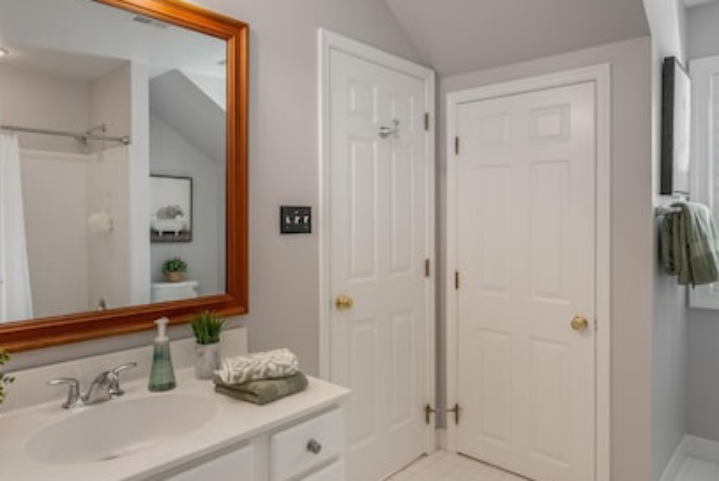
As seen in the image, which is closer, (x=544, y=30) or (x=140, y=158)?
(x=140, y=158)

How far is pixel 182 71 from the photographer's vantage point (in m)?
1.69

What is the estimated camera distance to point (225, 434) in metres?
1.22

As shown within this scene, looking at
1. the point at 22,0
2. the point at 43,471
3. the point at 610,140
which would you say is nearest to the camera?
the point at 43,471

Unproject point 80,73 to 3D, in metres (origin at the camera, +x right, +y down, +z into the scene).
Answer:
(-0.82, -0.49, 1.47)

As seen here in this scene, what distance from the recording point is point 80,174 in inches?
57.8

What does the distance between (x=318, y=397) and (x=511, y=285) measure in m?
1.41

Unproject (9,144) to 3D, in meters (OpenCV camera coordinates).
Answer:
(-0.93, -0.26, 1.34)

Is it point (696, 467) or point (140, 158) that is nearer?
point (140, 158)

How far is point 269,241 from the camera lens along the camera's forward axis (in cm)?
197

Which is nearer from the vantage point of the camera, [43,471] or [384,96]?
[43,471]

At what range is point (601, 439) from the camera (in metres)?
2.25

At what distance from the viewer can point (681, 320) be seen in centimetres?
261

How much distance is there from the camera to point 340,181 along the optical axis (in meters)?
2.23

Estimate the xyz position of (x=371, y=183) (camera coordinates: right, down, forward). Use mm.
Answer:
(62, -277, 2376)

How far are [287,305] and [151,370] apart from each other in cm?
62

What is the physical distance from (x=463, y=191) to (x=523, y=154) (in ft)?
1.24

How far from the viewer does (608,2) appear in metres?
2.00

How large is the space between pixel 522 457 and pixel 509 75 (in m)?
1.94

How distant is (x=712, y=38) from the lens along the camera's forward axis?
259 cm

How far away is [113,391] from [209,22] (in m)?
1.24

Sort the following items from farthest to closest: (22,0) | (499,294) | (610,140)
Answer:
(499,294), (610,140), (22,0)

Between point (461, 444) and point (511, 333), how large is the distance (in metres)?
0.72
